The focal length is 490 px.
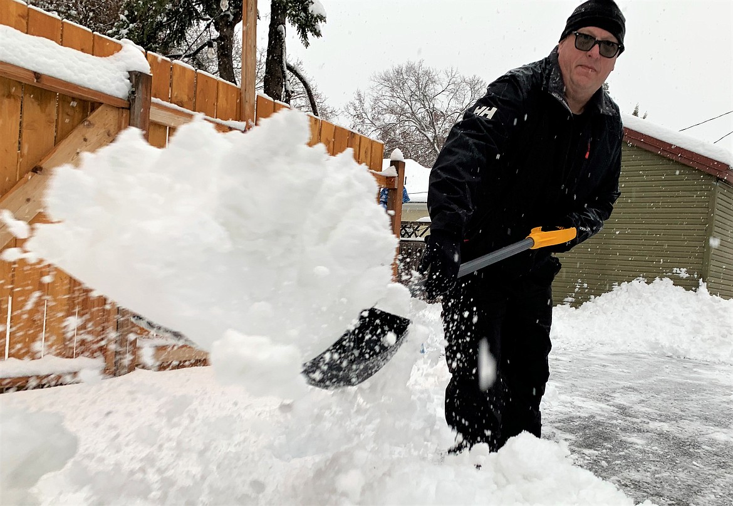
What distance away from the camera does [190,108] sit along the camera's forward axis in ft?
10.9

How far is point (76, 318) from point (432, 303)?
202cm

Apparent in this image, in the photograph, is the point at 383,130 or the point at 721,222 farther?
the point at 383,130

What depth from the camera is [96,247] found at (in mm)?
1329

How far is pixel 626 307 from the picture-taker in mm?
8812

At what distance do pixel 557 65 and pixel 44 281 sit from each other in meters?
2.71

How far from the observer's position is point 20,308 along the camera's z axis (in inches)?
97.5

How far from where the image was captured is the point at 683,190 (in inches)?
361

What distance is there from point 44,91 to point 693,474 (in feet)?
12.1

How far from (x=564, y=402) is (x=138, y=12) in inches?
397

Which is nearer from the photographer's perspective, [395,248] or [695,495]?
[395,248]

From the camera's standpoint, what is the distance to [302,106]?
63.4ft

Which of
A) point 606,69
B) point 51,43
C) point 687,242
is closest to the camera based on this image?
point 606,69

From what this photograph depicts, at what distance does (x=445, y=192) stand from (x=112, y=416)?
173 centimetres

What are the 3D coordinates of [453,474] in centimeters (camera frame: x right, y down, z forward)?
(29, 73, 161)

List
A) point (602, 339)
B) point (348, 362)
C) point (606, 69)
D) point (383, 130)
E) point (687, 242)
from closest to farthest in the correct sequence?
1. point (348, 362)
2. point (606, 69)
3. point (602, 339)
4. point (687, 242)
5. point (383, 130)

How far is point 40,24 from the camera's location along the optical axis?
8.36ft

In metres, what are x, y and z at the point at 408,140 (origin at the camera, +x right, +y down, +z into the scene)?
(2.39, -6.33, 27.50)

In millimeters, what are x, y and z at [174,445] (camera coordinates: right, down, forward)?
(-713, 714, 1810)

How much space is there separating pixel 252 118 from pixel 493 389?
2705mm

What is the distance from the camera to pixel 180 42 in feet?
35.9

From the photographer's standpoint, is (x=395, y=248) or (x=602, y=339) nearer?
(x=395, y=248)

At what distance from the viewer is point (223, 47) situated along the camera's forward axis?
34.5 feet
